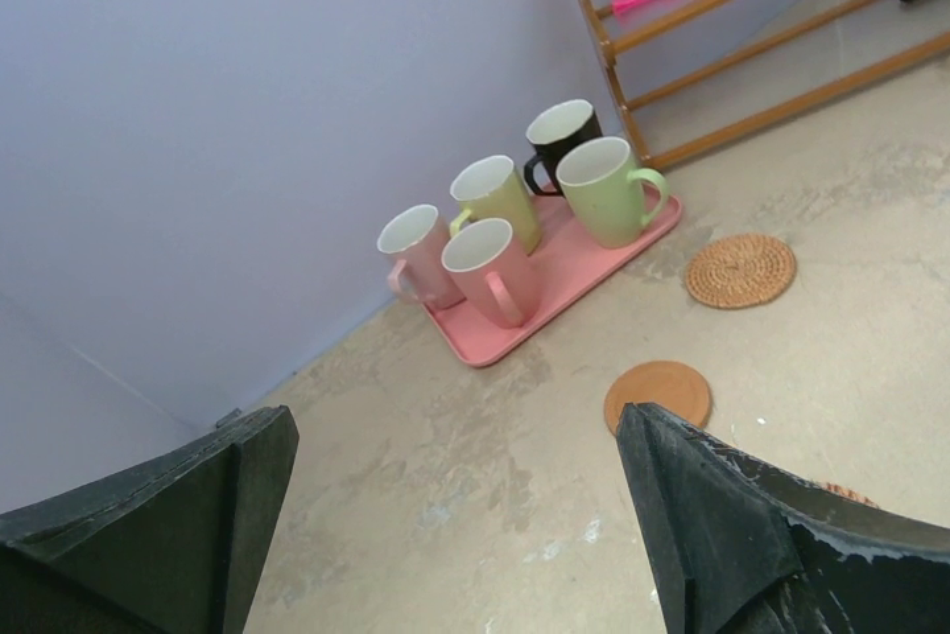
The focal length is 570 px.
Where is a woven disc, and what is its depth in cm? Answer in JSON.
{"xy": [742, 270], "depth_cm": 54.1}
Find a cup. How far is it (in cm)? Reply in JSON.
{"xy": [602, 178], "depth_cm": 57.1}
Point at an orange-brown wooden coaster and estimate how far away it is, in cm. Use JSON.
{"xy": [664, 383], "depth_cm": 49.7}
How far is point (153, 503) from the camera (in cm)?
8.8
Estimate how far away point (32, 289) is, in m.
0.635
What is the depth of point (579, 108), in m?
0.672
